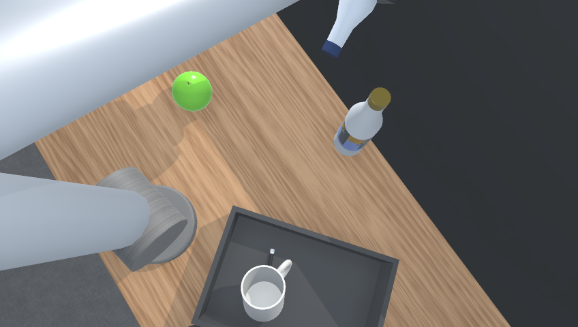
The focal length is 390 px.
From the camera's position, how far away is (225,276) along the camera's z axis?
71.1 cm

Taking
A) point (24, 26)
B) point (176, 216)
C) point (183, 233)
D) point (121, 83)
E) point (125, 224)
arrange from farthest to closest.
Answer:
point (183, 233) > point (176, 216) > point (125, 224) > point (121, 83) > point (24, 26)

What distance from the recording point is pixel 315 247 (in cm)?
73.1

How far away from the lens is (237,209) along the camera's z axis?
668 mm

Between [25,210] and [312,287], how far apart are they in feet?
1.694

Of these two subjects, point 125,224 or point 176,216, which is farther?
point 176,216

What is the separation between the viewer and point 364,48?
0.976m

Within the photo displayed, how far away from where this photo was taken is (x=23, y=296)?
1265 millimetres

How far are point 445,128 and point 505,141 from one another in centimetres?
15.8

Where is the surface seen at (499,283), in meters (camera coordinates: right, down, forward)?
(0.578, 0.330, 1.065)

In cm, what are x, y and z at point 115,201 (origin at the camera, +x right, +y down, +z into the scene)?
(-20.6, 4.5, 46.3)

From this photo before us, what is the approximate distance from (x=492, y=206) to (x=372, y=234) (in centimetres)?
33.4

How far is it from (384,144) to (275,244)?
1.999 ft

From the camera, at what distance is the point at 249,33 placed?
0.828 m

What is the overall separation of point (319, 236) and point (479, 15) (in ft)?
1.442

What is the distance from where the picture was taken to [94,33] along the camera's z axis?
208 mm

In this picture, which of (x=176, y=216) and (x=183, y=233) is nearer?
(x=176, y=216)

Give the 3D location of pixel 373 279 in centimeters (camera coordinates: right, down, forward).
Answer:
(15.7, 21.6, 72.4)

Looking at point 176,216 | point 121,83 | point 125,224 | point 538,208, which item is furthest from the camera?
point 538,208

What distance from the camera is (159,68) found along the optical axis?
10.02 inches

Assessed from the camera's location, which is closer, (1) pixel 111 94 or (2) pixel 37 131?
(2) pixel 37 131

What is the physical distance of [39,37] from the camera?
193 millimetres
